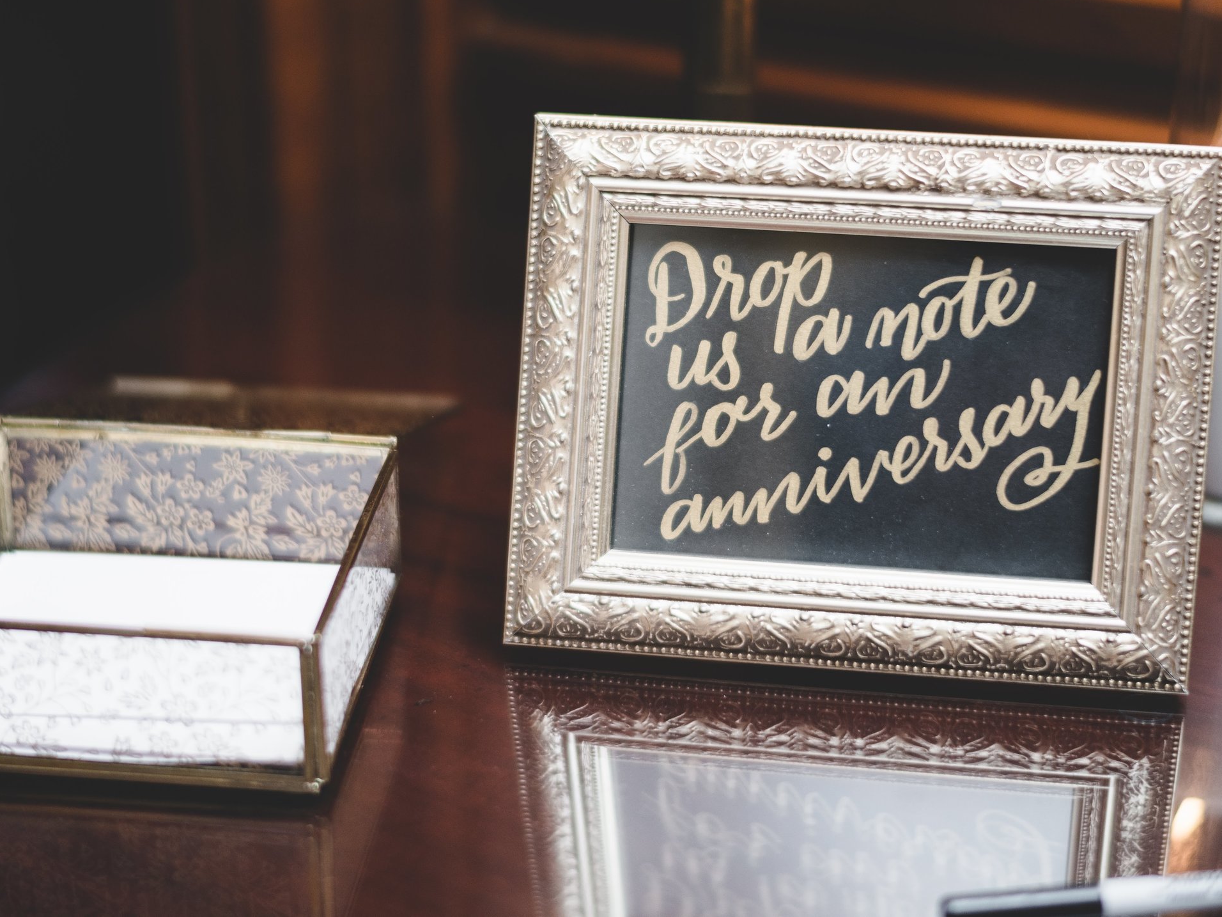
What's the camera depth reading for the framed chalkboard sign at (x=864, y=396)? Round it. roughly 64 cm
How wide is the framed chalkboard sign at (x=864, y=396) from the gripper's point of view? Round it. roughly 21 cm
